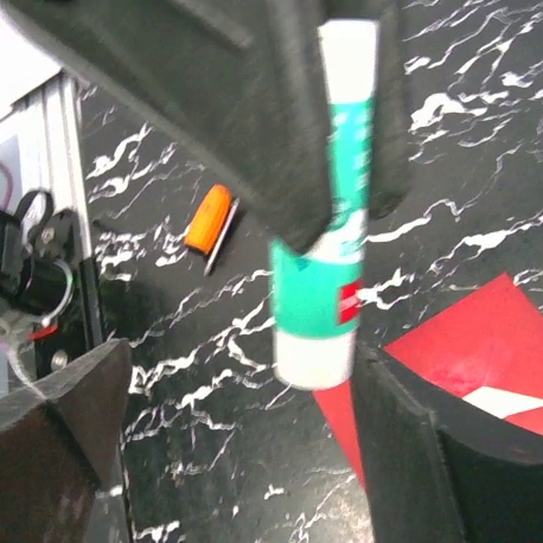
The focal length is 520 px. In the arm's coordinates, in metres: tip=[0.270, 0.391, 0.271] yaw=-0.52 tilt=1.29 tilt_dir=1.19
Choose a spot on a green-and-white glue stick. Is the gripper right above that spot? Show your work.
Green-and-white glue stick: pixel (317, 278)
Going straight down, the gripper lands at: (399, 437)
Gap right in the image: about 0.037 m (as if seen from straight overhead; perspective puts the point's pixel left of the landing spot)
Gap up in the image: about 0.002 m
Image right, in the arm's axes = (cos(yaw), sin(yaw)) = (cos(-0.52), sin(-0.52)) = (0.868, -0.497)
Image up, in the arm's axes = (-sin(yaw), cos(yaw)) = (0.497, 0.868)
Move = gap right * image right + gap up * image up = 0.037 * (0.868, -0.497) + 0.002 * (0.497, 0.868) = (0.033, -0.017) m
Goal = tip + move = (0.270, 0.391) + (0.033, -0.017) = (0.303, 0.374) m
Length of the move = sqrt(0.033^2 + (-0.017)^2) = 0.037 m
Lined up (within 0.02 m)? 0.037 >= 0.02, so no
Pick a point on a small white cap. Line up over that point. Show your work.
Small white cap: pixel (349, 36)
Going straight down, the gripper lands at: (399, 437)
Gap right in the image: about 0.054 m (as if seen from straight overhead; perspective puts the point's pixel left of the landing spot)
Gap up in the image: about 0.033 m
Image right, in the arm's axes = (cos(yaw), sin(yaw)) = (cos(-0.52), sin(-0.52)) = (0.868, -0.497)
Image up, in the arm's axes = (-sin(yaw), cos(yaw)) = (0.497, 0.868)
Move = gap right * image right + gap up * image up = 0.054 * (0.868, -0.497) + 0.033 * (0.497, 0.868) = (0.063, 0.002) m
Goal = tip + move = (0.270, 0.391) + (0.063, 0.002) = (0.333, 0.393) m
Length of the move = sqrt(0.063^2 + 0.002^2) = 0.063 m
Already lined up (within 0.02 m)? 0.063 >= 0.02, so no
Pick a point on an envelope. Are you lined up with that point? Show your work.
Envelope: pixel (487, 350)
Going straight down, the gripper lands at: (399, 437)
Gap right in the image: about 0.067 m
Gap up in the image: about 0.054 m
Image right, in the arm's axes = (cos(yaw), sin(yaw)) = (cos(-0.52), sin(-0.52)) = (0.868, -0.497)
Image up, in the arm's axes = (-sin(yaw), cos(yaw)) = (0.497, 0.868)
Move = gap right * image right + gap up * image up = 0.067 * (0.868, -0.497) + 0.054 * (0.497, 0.868) = (0.085, 0.014) m
Goal = tip + move = (0.270, 0.391) + (0.085, 0.014) = (0.355, 0.405) m
Length of the move = sqrt(0.085^2 + 0.014^2) = 0.086 m
Lined up (within 0.02 m)? 0.086 >= 0.02, so no
